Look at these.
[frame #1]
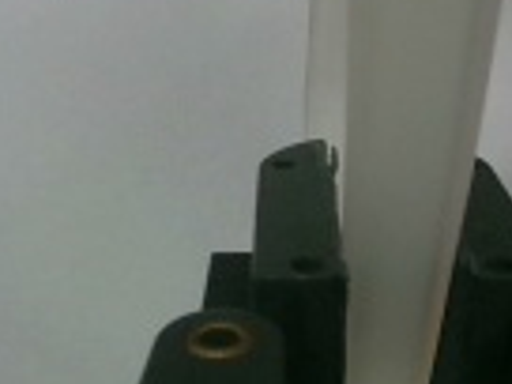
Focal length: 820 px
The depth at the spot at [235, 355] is 7 centimeters.
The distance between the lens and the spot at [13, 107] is 22 centimeters.
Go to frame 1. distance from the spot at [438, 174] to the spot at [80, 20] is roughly 19 centimeters
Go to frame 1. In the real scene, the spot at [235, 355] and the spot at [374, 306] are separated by 2 centimeters, point to point.
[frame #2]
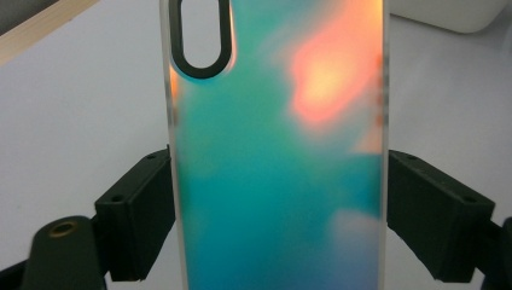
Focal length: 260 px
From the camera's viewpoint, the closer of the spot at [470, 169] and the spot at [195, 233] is the spot at [195, 233].
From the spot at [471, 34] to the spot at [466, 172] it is 15 centimeters.
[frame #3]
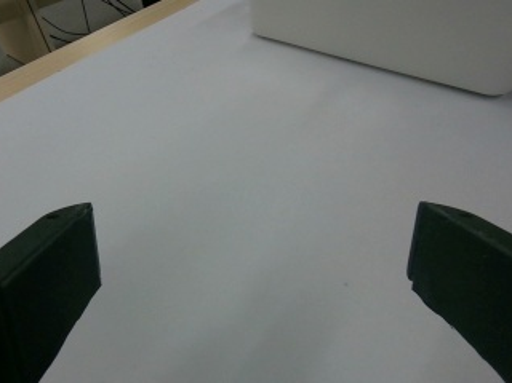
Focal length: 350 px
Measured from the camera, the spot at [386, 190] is 25 centimeters away.
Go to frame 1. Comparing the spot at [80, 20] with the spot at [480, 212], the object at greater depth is the spot at [80, 20].
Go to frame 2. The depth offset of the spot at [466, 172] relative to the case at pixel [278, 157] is 11 centimeters.
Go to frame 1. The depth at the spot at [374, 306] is 8 centimeters.
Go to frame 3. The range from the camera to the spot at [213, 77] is 35 centimeters.
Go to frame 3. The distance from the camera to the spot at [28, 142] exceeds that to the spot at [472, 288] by 20 centimeters.
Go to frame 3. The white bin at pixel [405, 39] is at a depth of 31 centimeters.
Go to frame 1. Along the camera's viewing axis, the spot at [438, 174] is 7 centimeters out.
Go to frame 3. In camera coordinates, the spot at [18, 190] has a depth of 24 centimeters.
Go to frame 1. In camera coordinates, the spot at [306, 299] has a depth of 8 centimeters.
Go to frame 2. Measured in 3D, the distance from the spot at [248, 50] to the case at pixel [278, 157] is 3 centimeters.
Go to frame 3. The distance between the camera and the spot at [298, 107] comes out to 31 centimeters.
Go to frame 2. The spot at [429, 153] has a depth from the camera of 19 centimeters.
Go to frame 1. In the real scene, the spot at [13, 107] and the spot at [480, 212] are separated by 16 centimeters, point to point.
